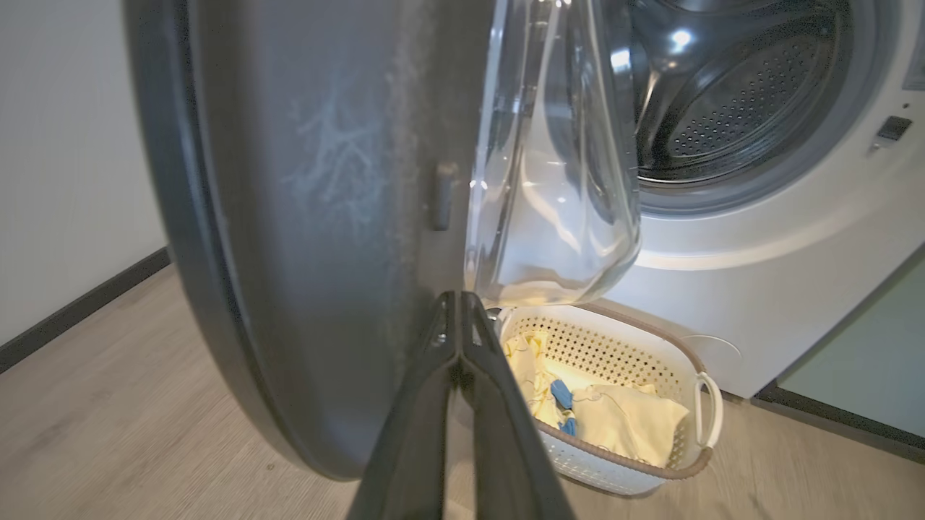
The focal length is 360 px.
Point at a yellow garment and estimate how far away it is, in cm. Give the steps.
Pixel: (627, 419)
Edges: (573, 396), (674, 434)
Apparent size = √((674 − 573)² + (434 − 396)²) = 108 px
Real size ≈ 14.5 cm
Distance from the camera = focal length × real size / apparent size = 360 × 14.5 / 108 = 48.3 cm
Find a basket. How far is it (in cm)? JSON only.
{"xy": [605, 349], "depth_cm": 58.6}
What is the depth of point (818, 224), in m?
0.395
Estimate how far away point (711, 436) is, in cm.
40.0
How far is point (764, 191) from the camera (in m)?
0.409
